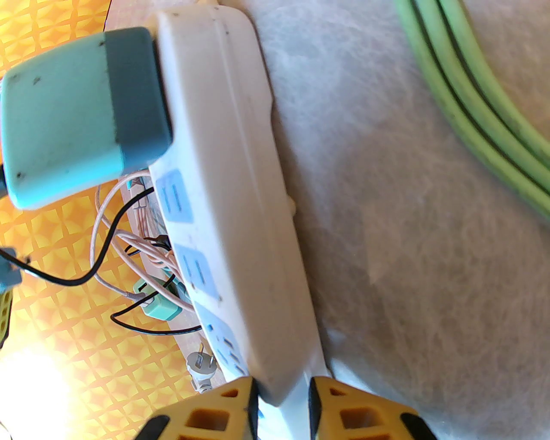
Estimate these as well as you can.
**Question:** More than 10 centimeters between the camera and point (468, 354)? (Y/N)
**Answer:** N.

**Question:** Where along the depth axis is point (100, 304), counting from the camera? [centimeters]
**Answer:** 48.1 centimeters.

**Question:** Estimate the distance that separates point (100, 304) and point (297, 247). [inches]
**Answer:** 21.7 inches.

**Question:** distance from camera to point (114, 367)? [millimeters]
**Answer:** 492 millimeters.

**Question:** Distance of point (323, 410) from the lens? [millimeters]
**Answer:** 67 millimeters.

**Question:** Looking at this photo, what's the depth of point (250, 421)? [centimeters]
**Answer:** 6.8 centimeters.

